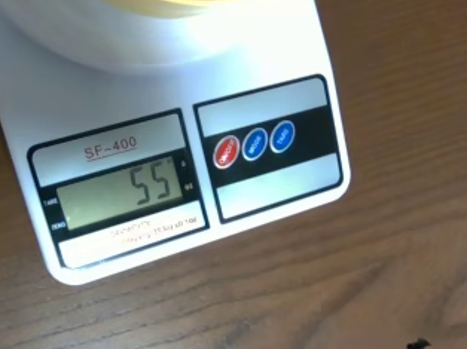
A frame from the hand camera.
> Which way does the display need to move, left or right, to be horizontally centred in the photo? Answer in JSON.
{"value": "right"}
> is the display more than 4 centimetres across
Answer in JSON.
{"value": false}
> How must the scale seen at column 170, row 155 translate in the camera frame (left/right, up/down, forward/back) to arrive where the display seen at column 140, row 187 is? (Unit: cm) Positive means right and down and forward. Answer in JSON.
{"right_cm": -1.3, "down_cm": 1.4, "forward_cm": -0.2}
